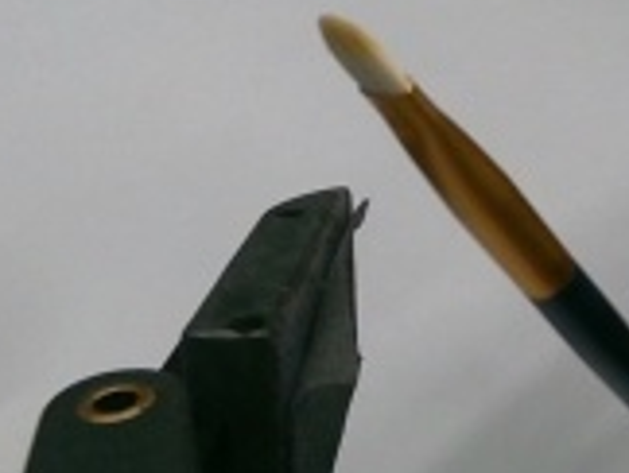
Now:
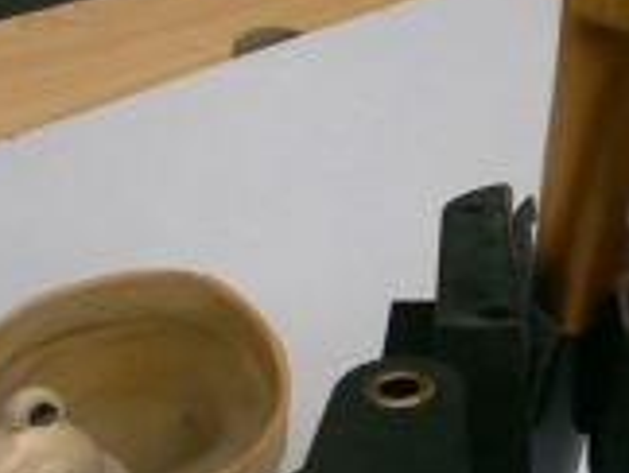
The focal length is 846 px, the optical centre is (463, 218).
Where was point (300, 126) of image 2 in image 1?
out of view
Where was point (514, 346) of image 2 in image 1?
on the gripper
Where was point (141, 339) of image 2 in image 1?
out of view
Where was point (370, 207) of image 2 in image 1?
[46, 42]
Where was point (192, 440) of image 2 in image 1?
out of view
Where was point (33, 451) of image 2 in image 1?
out of view
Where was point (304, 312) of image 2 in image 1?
out of view
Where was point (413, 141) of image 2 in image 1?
out of view
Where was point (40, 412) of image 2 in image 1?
out of view
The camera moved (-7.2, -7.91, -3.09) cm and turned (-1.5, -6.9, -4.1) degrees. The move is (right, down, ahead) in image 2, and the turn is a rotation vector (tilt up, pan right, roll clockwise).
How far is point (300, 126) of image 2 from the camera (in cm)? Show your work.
In image 1: out of view, so can't triangulate
Estimated depth ≈ 38.2 cm
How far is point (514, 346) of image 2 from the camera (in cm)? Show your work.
In image 1: it moves with the camera, so can't triangulate
Estimated depth ≈ 8.0 cm
